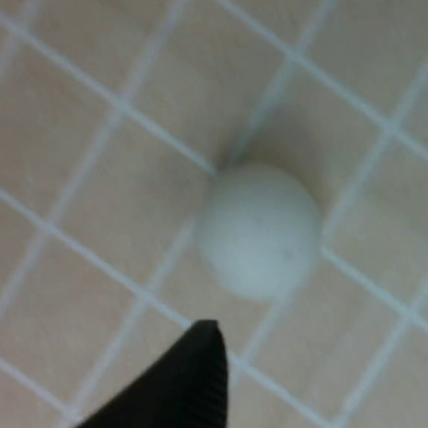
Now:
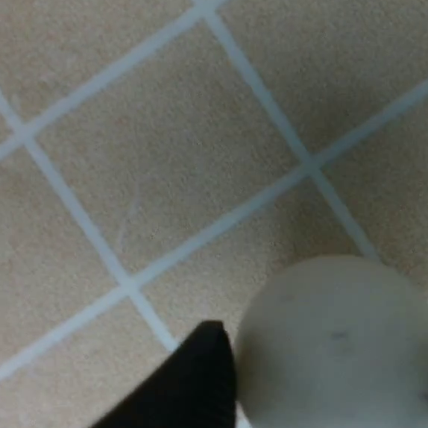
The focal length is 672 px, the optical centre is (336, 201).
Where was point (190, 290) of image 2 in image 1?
[67, 200]
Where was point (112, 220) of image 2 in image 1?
[4, 176]
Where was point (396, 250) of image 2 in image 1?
[179, 128]
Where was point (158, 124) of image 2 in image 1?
[8, 109]
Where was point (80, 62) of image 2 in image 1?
out of view
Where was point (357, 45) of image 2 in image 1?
[105, 17]
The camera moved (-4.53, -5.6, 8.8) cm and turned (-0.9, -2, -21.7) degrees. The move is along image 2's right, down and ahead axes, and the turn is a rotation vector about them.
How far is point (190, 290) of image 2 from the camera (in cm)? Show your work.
In image 1: (67, 200)
Lens distortion: small
Corrected for the turn = (67, 200) rotated by (0.9, 2, 21.7) degrees = (114, 96)
Disparity in y = 96 - 290 = -194 px
Pixels from centre = 96 - 201 = -105 px
Depth = (focal length * move down - pixels from centre * move ahead) / disparity = (672 * (-5.6) - (-105) * 8.8) / (-194) = (-3763.2 - (-924)) / (-194) = -2839.2 / (-194) = 14.6 cm
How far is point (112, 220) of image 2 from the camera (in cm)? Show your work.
In image 1: (4, 176)
Lens distortion: small
Corrected for the turn = (4, 176) rotated by (0.9, 2, 21.7) degrees = (66, 51)
Disparity in y = 51 - 220 = -169 px
Pixels from centre = 51 - 201 = -150 px
Depth = (focal length * move down - pixels from centre * move ahead) / disparity = (672 * (-5.6) - (-150) * 8.8) / (-169) = (-3763.2 - (-1320)) / (-169) = -2443.2 / (-169) = 14.5 cm
